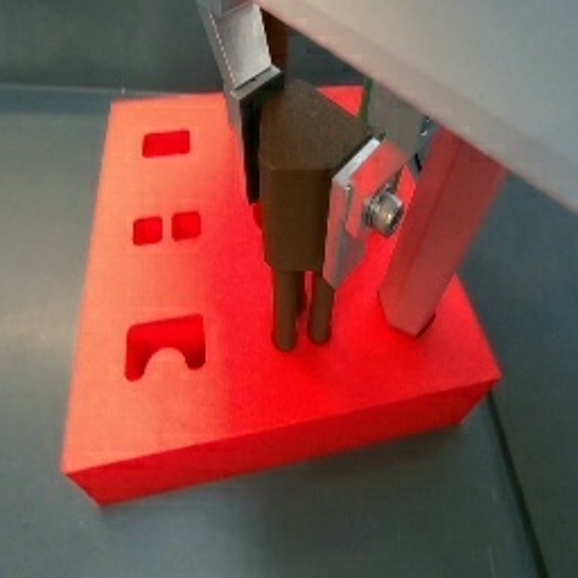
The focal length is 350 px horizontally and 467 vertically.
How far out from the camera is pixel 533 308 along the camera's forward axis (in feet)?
0.774

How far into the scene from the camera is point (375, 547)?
7.73 inches

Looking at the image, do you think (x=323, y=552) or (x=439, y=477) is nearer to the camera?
(x=323, y=552)

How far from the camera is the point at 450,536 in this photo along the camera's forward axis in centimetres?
20.1

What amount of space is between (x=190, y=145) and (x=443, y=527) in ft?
0.849

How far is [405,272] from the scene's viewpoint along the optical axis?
0.183 m

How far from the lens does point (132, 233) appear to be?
0.227 meters

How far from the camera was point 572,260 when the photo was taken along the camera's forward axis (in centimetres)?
22.8

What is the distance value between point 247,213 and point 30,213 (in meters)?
0.197

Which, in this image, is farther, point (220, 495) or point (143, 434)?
point (220, 495)

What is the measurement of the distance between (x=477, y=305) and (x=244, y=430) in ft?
0.642

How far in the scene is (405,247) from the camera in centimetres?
18.0

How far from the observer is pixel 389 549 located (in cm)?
19.6

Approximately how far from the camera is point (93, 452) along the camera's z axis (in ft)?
0.536

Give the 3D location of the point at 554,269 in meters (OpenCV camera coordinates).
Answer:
(0.183, -0.010, 0.234)

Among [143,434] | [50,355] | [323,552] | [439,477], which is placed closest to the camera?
[143,434]

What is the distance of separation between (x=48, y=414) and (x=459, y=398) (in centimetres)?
25.0

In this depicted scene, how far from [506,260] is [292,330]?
180 mm

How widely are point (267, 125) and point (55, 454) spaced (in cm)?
19.4

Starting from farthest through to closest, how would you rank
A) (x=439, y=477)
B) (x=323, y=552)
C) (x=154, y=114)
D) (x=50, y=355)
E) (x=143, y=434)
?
(x=154, y=114) → (x=50, y=355) → (x=439, y=477) → (x=323, y=552) → (x=143, y=434)

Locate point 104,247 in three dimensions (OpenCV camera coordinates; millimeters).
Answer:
(-111, -20, 220)

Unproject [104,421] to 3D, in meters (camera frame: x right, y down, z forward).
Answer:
(-0.086, 0.048, 0.170)

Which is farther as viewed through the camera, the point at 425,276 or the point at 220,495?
the point at 220,495
